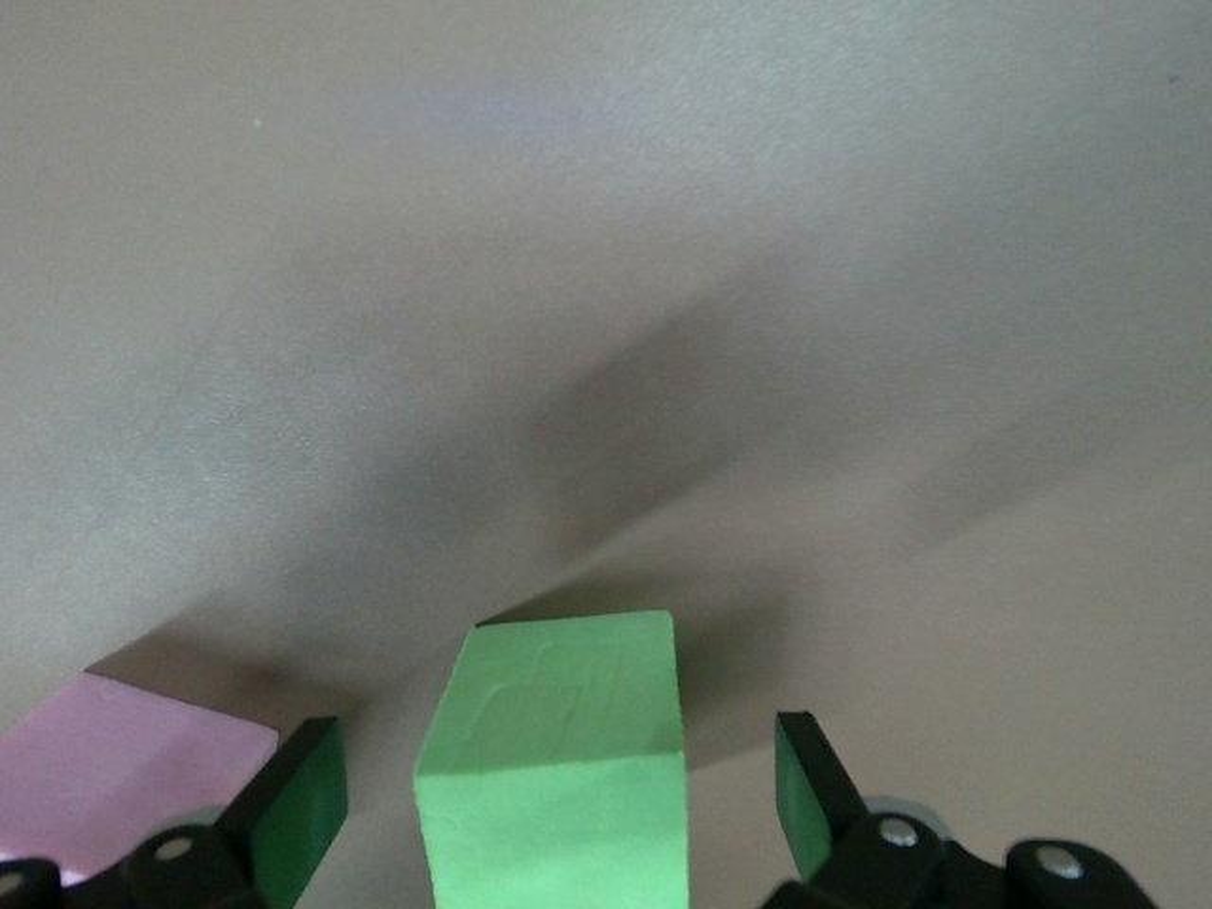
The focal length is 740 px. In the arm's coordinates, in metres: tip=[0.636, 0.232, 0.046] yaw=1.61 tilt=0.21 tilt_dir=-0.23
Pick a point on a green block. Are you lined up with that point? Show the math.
Green block: pixel (550, 784)
Going straight down, the gripper lands at: (562, 724)
Gap right in the picture ≈ -0.001 m
Gap up in the picture ≈ -0.006 m
Picture right, in the arm's axes = (cos(yaw), sin(yaw)) = (cos(1.61), sin(1.61)) = (-0.039, 0.999)
Picture up, in the arm's axes = (-sin(yaw), cos(yaw)) = (-0.999, -0.039)
Move = gap right × picture right + gap up × picture up = -0.001 × (-0.039, 0.999) + (-0.006) × (-0.999, -0.039) = (0.006, -0.001) m
Target = tip + move = (0.636, 0.232) + (0.006, -0.001) = (0.642, 0.231) m
Distance to move = √(0.006² + (-0.001)²) = 0.006 m
Lined up (within 0.02 m)? 0.006 < 0.02, so yes
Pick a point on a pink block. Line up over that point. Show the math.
Pink block: pixel (110, 758)
Going straight down, the gripper lands at: (562, 724)
Gap right in the picture ≈ -0.128 m
Gap up in the picture ≈ -0.033 m
Picture right, in the arm's axes = (cos(yaw), sin(yaw)) = (cos(1.61), sin(1.61)) = (-0.039, 0.999)
Picture up, in the arm's axes = (-sin(yaw), cos(yaw)) = (-0.999, -0.039)
Move = gap right × picture right + gap up × picture up = -0.128 × (-0.039, 0.999) + (-0.033) × (-0.999, -0.039) = (0.038, -0.127) m
Target = tip + move = (0.636, 0.232) + (0.038, -0.127) = (0.674, 0.105) m
Distance to move = √(0.038² + (-0.127)²) = 0.133 m
Lined up already (within 0.02 m)? 0.133 ≥ 0.02, so no
